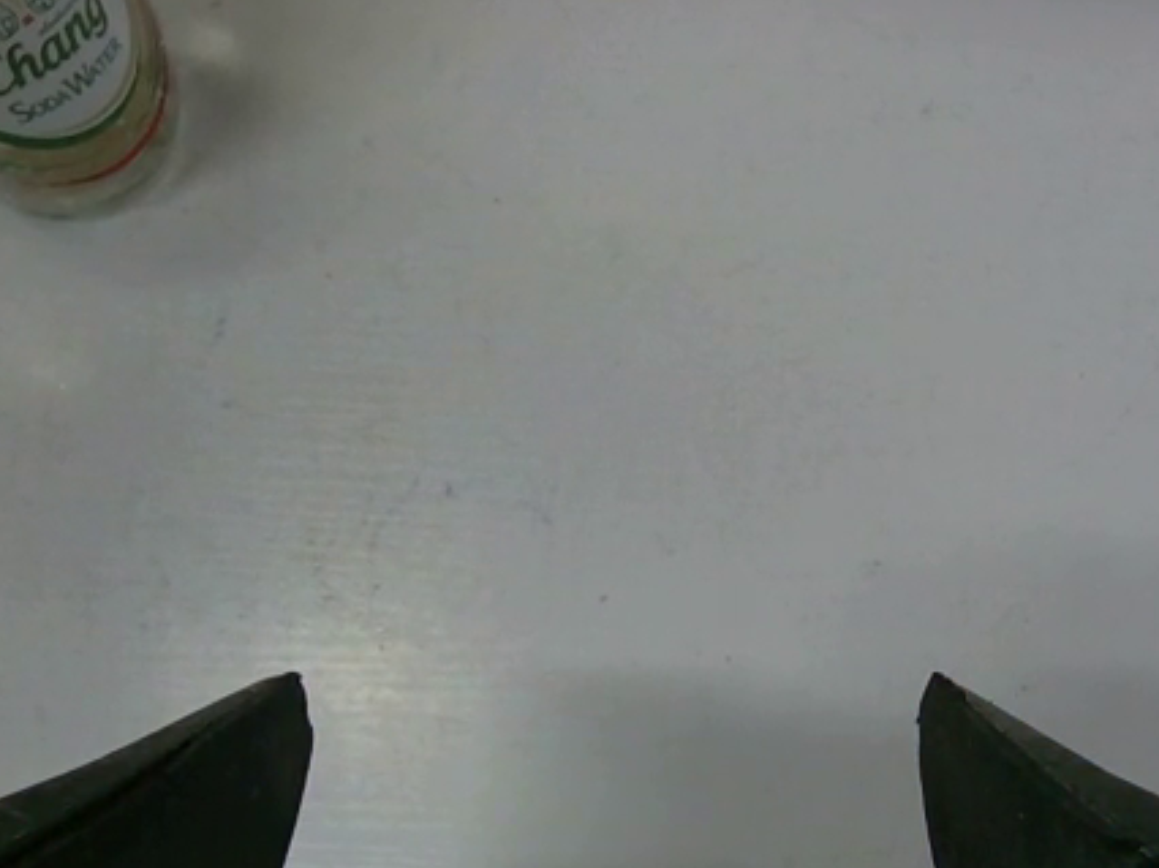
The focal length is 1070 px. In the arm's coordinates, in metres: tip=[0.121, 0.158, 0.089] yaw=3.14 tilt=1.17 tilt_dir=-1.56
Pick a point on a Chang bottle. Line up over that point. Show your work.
Chang bottle: pixel (12, 42)
Spot straight below the gripper: (638, 782)
Gap right in the picture: about -0.130 m
Gap up in the picture: about 0.147 m
Picture right, in the arm's axes = (cos(yaw), sin(yaw)) = (cos(3.14), sin(3.14)) = (-1.000, 0.002)
Picture up, in the arm's axes = (-sin(yaw), cos(yaw)) = (-0.002, -1.000)
Move = gap right * picture right + gap up * picture up = -0.130 * (-1.000, 0.002) + 0.147 * (-0.002, -1.000) = (0.130, -0.147) m
Goal = tip + move = (0.121, 0.158) + (0.130, -0.147) = (0.251, 0.011) m
Length of the move = sqrt(0.130^2 + (-0.147)^2) = 0.196 m
Lined up before the move (within 0.02 m)? 0.196 >= 0.02, so no
